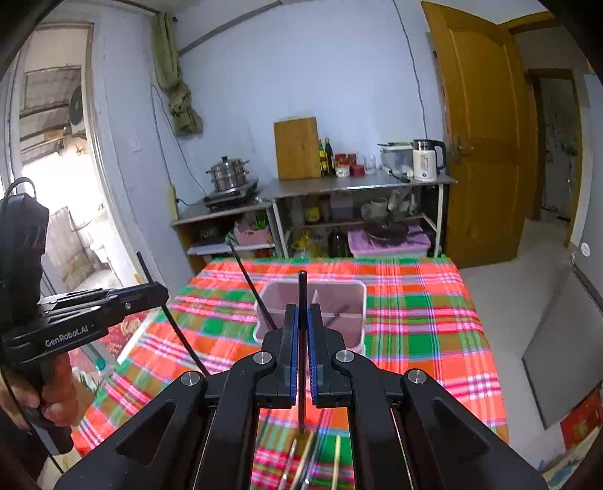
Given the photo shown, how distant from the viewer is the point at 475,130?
0.98 meters

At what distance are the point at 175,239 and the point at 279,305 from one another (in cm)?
139.0

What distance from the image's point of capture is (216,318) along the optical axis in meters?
0.49

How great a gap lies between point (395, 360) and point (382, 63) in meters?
1.77

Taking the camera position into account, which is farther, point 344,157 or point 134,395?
point 344,157

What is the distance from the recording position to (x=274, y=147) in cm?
158.6

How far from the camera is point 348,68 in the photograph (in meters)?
1.22

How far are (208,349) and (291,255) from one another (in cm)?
121.6

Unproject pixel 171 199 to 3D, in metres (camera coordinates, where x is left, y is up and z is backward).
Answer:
(0.869, 0.361, -1.377)

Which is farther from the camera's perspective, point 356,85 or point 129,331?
point 129,331

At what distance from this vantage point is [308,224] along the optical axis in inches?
65.59

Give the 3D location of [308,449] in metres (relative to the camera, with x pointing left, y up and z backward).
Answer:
(-0.011, -0.265, -0.230)

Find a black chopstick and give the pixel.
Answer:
[251, 287]

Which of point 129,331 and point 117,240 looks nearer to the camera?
point 117,240

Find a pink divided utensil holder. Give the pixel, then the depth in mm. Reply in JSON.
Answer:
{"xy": [341, 302], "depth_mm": 332}

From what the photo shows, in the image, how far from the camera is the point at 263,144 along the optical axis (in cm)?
158.2

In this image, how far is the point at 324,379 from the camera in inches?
2.79

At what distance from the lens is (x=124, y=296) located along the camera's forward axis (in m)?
0.13

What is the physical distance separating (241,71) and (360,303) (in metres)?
1.81
